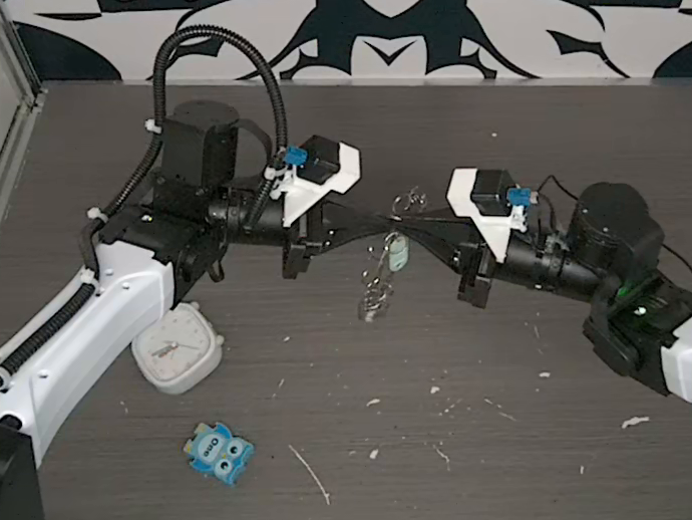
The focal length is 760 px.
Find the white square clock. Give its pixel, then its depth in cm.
(183, 355), 90.5 cm
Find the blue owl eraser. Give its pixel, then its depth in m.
(216, 450), 0.850 m
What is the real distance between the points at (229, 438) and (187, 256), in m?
0.343
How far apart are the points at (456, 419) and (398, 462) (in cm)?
8.6
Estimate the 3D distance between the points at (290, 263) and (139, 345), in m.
0.337
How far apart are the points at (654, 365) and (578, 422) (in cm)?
32.1
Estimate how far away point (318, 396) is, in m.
0.908
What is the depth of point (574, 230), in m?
0.623
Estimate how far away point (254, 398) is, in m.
0.905
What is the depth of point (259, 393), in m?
0.909
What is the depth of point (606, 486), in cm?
85.1
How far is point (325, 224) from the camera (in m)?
0.683
